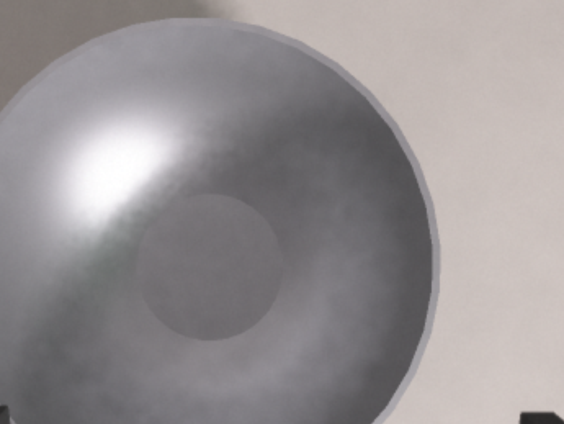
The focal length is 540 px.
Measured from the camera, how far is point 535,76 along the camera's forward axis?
0.973 feet

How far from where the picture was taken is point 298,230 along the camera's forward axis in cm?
27.4

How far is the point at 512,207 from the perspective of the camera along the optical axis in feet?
0.945

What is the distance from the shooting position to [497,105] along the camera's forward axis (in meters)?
0.294

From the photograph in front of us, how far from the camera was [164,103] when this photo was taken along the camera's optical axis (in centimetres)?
25.2

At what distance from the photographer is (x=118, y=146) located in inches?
10.13

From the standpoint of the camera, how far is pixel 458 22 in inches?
11.74

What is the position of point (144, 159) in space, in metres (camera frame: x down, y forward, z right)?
(-0.025, 0.267, -0.068)

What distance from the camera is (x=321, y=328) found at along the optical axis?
25.9 centimetres

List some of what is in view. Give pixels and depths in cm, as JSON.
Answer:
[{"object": "bowl", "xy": [193, 264], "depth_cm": 27.3}]

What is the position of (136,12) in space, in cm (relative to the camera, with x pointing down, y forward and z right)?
(-10.3, 29.1, -7.7)

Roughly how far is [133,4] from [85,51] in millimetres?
96
